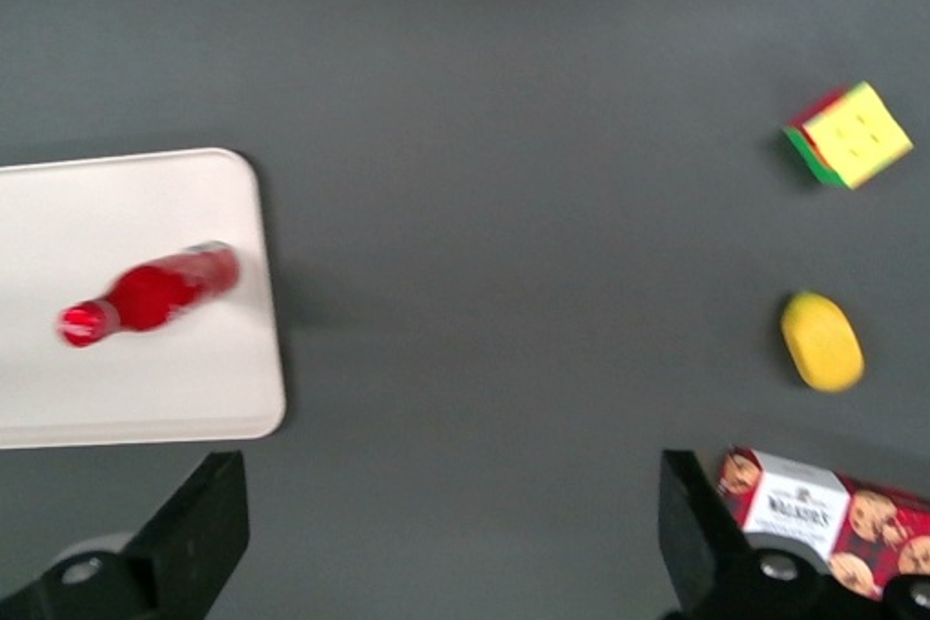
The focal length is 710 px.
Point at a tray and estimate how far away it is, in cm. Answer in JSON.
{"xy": [0, 245], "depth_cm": 64.4}
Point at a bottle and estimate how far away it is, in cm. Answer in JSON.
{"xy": [163, 287], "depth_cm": 48.3}
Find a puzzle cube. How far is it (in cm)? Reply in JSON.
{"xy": [848, 139], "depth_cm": 53.0}
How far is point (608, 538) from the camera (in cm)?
64.3
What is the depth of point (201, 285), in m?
0.537
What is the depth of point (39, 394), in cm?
66.1
